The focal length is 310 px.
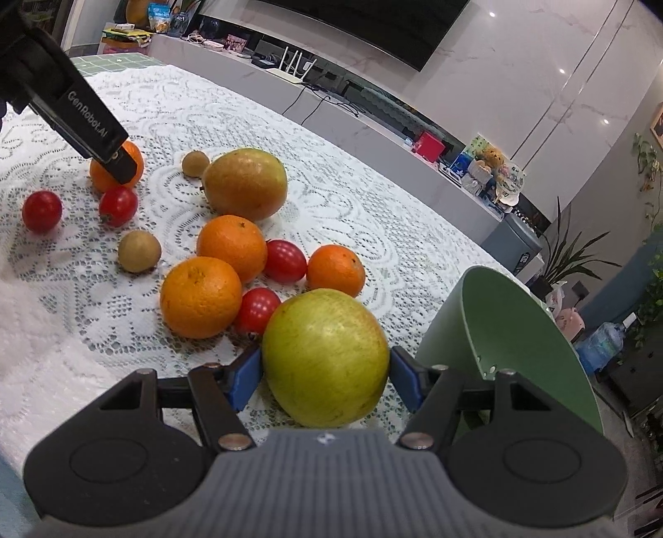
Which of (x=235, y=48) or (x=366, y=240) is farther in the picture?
(x=235, y=48)

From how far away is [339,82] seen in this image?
1534 mm

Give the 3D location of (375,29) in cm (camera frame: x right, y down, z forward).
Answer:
(25.7, -131.0, 122.9)

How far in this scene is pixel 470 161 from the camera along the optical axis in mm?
1543

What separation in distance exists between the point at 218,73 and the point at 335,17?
0.725 meters

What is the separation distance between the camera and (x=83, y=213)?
0.173 meters

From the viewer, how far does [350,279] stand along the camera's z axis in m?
0.215

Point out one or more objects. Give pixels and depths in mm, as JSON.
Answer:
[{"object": "large green-yellow pomelo-like fruit", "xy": [325, 357], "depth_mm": 116}, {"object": "green colander", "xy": [518, 331], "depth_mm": 251}]

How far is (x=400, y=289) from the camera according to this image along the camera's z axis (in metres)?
0.298

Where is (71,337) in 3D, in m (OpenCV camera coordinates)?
(-0.133, 0.031, 0.120)

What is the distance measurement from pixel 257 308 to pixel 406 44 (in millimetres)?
1695

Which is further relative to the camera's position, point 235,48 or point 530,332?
point 235,48

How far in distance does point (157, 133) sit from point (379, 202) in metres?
0.309

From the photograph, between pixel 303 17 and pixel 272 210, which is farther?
pixel 303 17

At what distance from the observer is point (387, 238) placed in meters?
0.363

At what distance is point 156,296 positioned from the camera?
0.166 m

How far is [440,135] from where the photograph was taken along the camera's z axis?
61.82 inches
